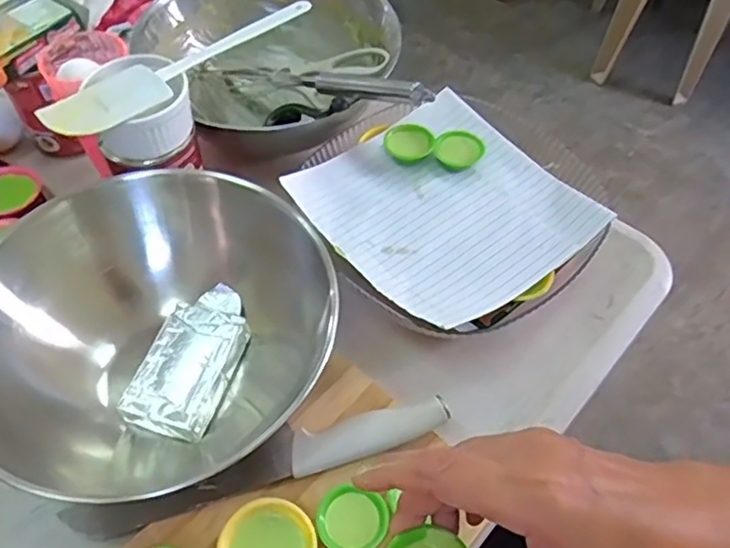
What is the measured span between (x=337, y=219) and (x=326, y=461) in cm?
18.9

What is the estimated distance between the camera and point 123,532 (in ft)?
1.330

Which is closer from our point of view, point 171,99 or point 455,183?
point 171,99

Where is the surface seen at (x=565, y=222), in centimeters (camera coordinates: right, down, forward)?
(15.9, -4.1, 50.0)

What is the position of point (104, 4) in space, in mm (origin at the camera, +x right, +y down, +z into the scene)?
(-296, -306, 714)

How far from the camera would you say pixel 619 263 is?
0.550 m

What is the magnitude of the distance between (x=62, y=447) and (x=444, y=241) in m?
0.300

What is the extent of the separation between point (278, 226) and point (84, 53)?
0.748 feet

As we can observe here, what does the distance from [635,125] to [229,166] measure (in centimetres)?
151.2

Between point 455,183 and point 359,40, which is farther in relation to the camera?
point 359,40

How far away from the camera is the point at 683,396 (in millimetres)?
1293

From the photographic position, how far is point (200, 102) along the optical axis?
640 millimetres

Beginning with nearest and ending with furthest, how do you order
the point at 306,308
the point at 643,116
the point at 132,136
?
1. the point at 132,136
2. the point at 306,308
3. the point at 643,116

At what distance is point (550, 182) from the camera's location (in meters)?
0.533

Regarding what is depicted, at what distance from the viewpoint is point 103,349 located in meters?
0.428

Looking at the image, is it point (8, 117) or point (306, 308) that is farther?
point (8, 117)

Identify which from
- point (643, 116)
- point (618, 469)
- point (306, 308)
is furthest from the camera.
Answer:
point (643, 116)

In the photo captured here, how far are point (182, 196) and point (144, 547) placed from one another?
0.228 m

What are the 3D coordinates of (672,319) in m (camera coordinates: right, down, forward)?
(0.669, 0.099, 1.372)

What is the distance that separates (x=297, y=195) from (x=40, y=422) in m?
0.246

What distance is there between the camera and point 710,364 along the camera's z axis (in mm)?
1337

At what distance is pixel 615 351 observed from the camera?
497mm

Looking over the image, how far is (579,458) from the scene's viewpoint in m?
0.275
